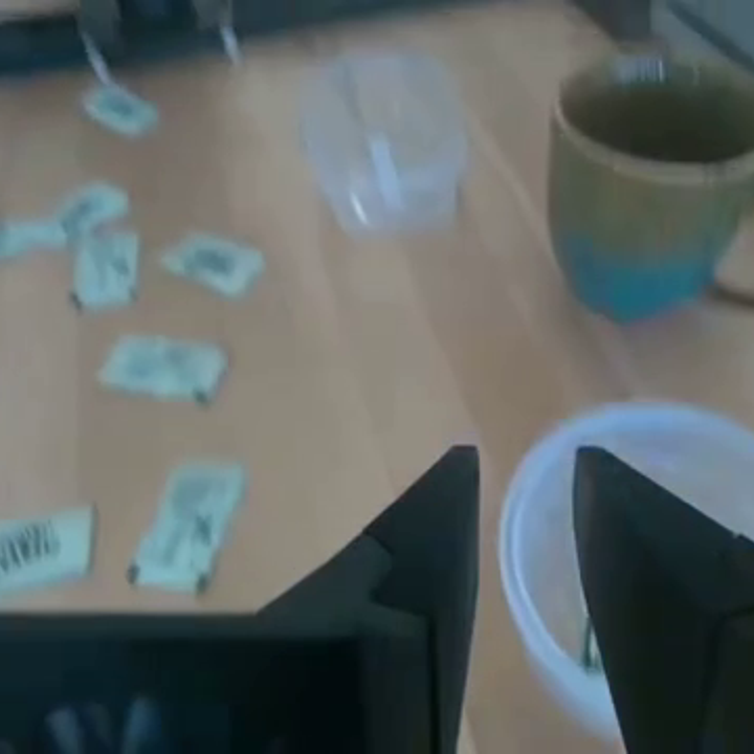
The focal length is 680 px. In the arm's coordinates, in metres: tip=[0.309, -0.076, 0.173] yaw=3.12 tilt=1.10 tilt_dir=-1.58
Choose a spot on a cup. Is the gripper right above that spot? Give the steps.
Cup: pixel (664, 118)
Where the gripper would land: below the image
Gap right in the image ~ 0.091 m
Gap up in the image ~ 0.268 m
Image right, in the arm's axes = (cos(yaw), sin(yaw)) = (cos(3.12), sin(3.12)) = (-1.000, 0.022)
Image up, in the arm's axes = (-sin(yaw), cos(yaw)) = (-0.022, -1.000)
Move = gap right * image right + gap up * image up = 0.091 * (-1.000, 0.022) + 0.268 * (-0.022, -1.000) = (-0.097, -0.266) m
Target = tip + move = (0.309, -0.076) + (-0.097, -0.266) = (0.212, -0.342) m
Distance to move = sqrt((-0.097)**2 + (-0.266)**2) = 0.283 m
Lined up (within 0.02 m)? 0.283 >= 0.02, so no
